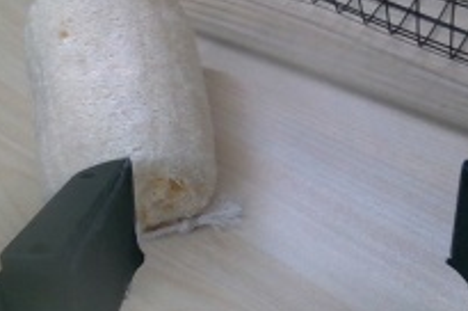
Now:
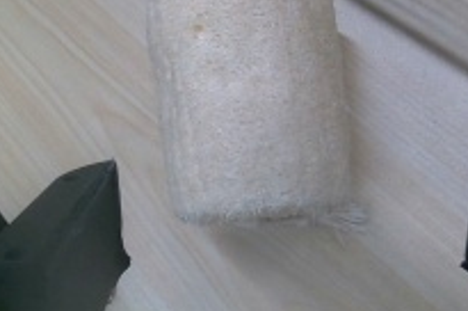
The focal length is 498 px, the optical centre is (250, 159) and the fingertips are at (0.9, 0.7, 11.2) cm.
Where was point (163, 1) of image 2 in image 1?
[34, 19]
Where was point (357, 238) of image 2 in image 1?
[236, 233]
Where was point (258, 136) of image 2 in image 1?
[112, 106]
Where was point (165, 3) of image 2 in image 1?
[35, 20]
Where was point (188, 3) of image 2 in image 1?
[54, 15]
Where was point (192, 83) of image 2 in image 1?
[56, 75]
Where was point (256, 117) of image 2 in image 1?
[111, 92]
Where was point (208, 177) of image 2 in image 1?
[69, 149]
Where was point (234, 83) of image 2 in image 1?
[93, 70]
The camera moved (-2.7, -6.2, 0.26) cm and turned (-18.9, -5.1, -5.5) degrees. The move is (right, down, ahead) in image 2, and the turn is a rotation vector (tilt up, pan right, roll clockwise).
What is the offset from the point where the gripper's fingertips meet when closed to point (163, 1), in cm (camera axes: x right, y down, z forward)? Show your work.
Same point in image 1: (34, 19)
Lens distortion: small
Without the rotation = (34, 19) rotated by (18.9, 5.1, 5.5) degrees = (78, -197)
Shift in y = -197 - 1 = -198 px
Pixels from centre = -197 - 159 = -356 px
Depth = (focal length × move down - pixels from centre × move ahead) / shift = (498 × (-6.2) - (-356) × 0.26) / (-198) = (-3087.6 - (-92.56)) / (-198) = -2995.04 / (-198) = 15.1 cm
Right of the camera = (x - centre x) × depth / focal length = (163 - 250) × 15.1 / 498 = -2.6 cm
Down from the camera = (y - centre y) × depth / focal length = (1 - 159) × 15.1 / 498 = -4.8 cm
Offset = (right, down, depth) - fingertips = (-2.6, -4.8, 15.1) - (0.9, 0.7, 11.2) = (-3.5, -5.5, 3.9) cm
Would the fingertips close on that exact spot? no
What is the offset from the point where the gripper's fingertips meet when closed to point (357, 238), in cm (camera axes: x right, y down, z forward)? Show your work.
Same point in image 1: (236, 233)
Lens distortion: small
Without the rotation = (236, 233) rotated by (18.9, 5.1, 5.5) degrees = (282, 68)
Shift in y = 68 - 238 = -170 px
Pixels from centre = 68 - 159 = -91 px
Depth = (focal length × move down - pixels from centre × move ahead) / shift = (498 × (-6.2) - (-91) × 0.26) / (-170) = (-3087.6 - (-23.66)) / (-170) = -3063.94 / (-170) = 18.0 cm
Right of the camera = (x - centre x) × depth / focal length = (357 - 250) × 18.0 / 498 = 3.9 cm
Down from the camera = (y - centre y) × depth / focal length = (238 - 159) × 18.0 / 498 = 2.9 cm
Offset = (right, down, depth) - fingertips = (3.9, 2.9, 18.0) - (0.9, 0.7, 11.2) = (3.0, 2.2, 6.8) cm
Would the fingertips close on that exact spot? no
